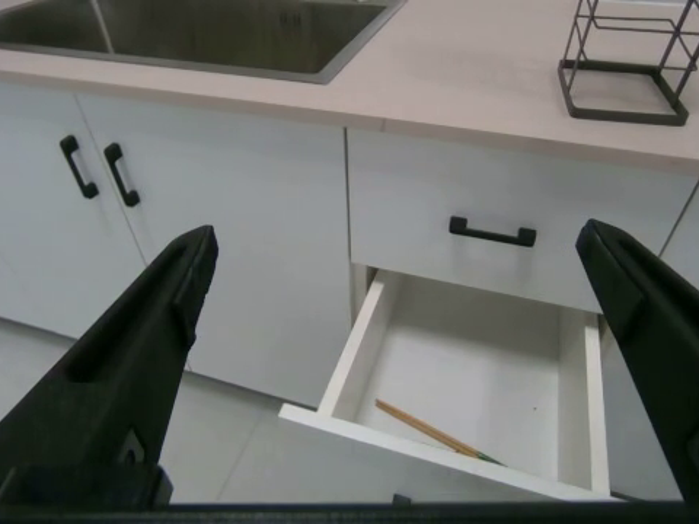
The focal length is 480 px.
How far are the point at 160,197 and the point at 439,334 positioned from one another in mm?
490

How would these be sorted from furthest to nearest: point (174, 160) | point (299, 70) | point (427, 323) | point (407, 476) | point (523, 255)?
point (299, 70) → point (427, 323) → point (174, 160) → point (523, 255) → point (407, 476)

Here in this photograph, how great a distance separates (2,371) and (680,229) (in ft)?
4.571

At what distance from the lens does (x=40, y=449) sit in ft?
0.228

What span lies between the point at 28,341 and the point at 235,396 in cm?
57.2

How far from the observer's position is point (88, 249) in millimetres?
870

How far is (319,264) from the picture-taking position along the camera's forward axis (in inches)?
27.99

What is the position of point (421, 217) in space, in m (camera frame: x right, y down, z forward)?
(0.091, -0.055, 0.603)

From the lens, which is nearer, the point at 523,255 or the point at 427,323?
the point at 523,255

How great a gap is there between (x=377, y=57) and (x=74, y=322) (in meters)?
0.854

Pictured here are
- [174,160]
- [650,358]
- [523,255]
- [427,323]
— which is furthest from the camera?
[427,323]

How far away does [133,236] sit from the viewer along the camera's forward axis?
805 mm

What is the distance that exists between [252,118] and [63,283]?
2.073 ft

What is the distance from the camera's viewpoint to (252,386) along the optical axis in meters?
0.992

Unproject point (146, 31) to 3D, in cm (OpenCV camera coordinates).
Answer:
(-42.5, -48.4, 102.5)

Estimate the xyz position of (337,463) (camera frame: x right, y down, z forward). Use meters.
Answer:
(-0.013, 0.223, 0.524)

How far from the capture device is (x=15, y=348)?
1.209m

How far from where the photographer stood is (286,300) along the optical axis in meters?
0.786

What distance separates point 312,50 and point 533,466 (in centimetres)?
81.4

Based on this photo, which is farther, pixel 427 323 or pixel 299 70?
pixel 299 70

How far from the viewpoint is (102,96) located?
0.638 m

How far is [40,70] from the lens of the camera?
0.649 metres

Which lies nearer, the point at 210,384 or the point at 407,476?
the point at 407,476
